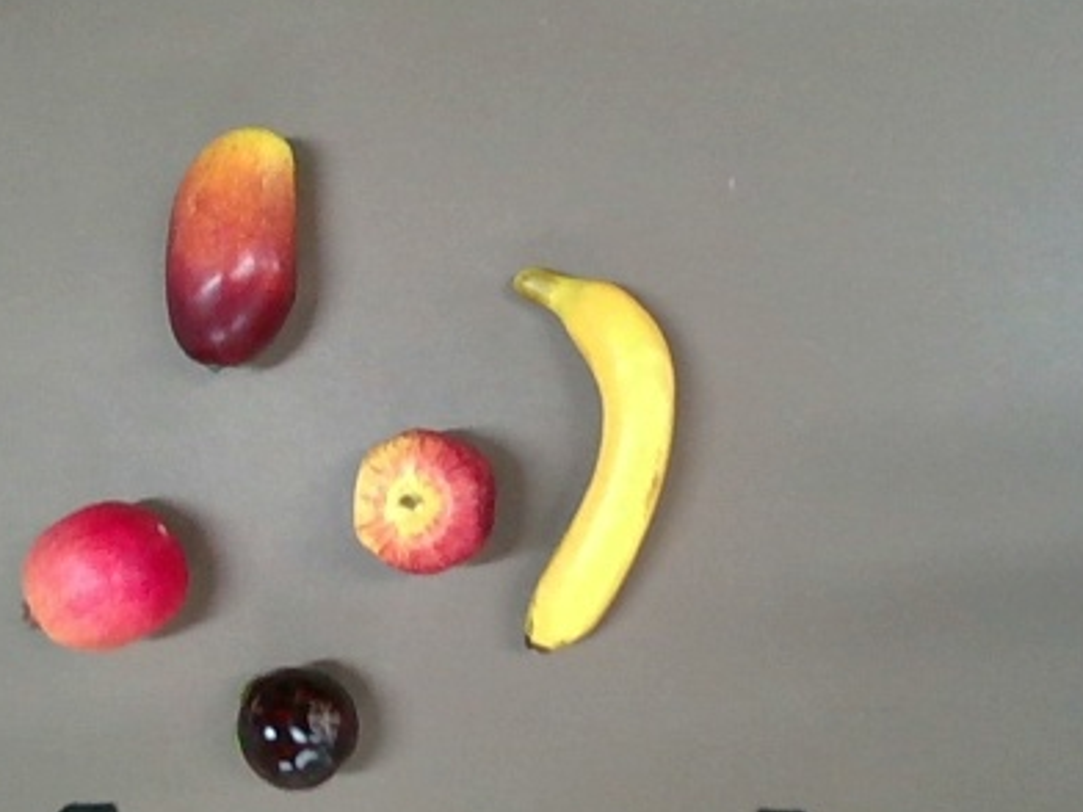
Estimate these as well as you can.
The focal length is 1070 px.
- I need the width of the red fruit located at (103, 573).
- 7.9 centimetres
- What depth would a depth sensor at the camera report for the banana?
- 51.3 centimetres
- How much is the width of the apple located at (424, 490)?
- 6.5 centimetres
